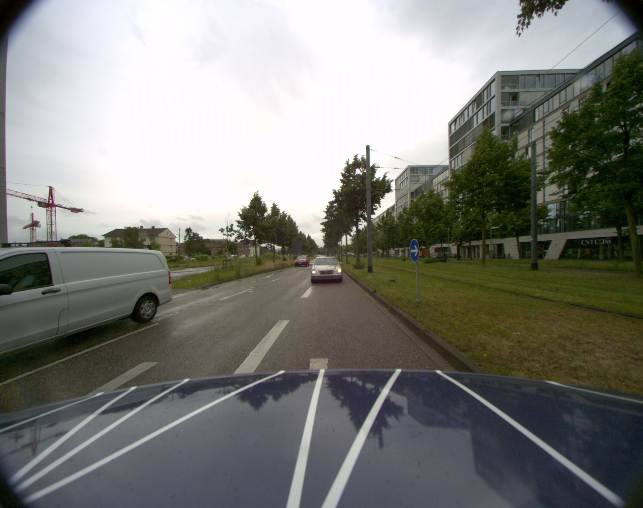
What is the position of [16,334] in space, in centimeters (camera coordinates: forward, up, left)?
(337, -116, 458)

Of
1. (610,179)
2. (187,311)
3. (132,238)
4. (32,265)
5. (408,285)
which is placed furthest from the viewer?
(132,238)

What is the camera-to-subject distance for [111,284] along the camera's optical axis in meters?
4.83

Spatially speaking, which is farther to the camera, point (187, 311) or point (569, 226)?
point (569, 226)

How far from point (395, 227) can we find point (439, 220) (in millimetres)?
20497

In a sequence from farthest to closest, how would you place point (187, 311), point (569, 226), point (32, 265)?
point (569, 226) → point (187, 311) → point (32, 265)

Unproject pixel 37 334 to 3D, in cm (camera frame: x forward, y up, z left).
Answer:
(359, -124, 453)

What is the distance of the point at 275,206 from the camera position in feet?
134

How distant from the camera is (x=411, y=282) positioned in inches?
454

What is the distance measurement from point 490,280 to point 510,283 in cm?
91

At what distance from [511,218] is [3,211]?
45845 mm

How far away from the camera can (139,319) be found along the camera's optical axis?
539cm

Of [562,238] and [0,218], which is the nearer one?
[0,218]

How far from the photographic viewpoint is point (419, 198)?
30486mm

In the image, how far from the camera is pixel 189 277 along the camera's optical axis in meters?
15.6

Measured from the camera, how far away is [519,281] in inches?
439

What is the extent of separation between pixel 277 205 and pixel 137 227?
5791 centimetres

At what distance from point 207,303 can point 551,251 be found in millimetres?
53440

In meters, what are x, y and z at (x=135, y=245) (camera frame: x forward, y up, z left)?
(69.93, 3.44, 57.97)

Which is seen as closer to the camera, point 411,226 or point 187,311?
point 187,311

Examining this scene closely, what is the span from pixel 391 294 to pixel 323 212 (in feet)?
77.5

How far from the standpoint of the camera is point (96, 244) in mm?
33843

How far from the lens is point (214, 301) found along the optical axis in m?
8.78
